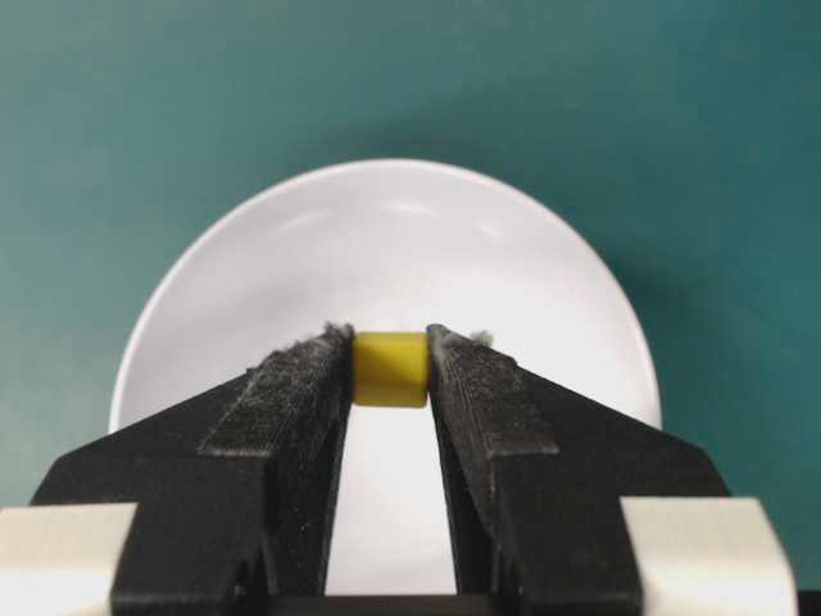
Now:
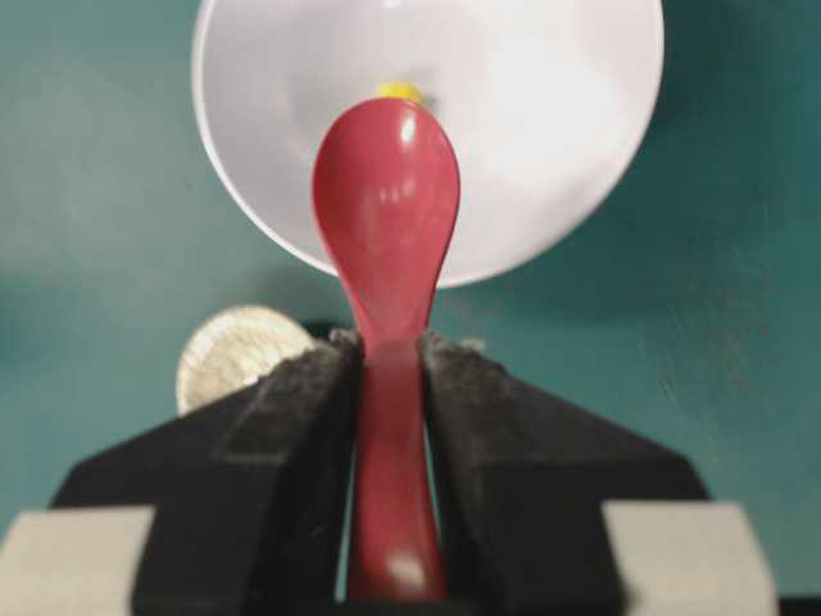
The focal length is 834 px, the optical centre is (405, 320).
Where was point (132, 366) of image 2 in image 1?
out of view
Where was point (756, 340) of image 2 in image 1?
out of view
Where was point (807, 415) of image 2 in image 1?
out of view
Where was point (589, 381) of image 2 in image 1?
out of view
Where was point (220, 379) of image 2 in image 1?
out of view
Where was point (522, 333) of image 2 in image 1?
out of view
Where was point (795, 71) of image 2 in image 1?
[783, 410]
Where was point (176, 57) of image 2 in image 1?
[100, 410]
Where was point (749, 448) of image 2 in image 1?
out of view
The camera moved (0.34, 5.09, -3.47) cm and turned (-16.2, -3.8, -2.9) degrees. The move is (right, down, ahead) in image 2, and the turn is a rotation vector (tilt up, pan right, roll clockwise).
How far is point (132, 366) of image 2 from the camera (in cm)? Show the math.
Match in image 1: out of view, so can't triangulate
Estimated depth ≈ 36.2 cm
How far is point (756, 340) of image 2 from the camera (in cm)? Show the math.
Match in image 1: out of view, so can't triangulate
Estimated depth ≈ 31.2 cm
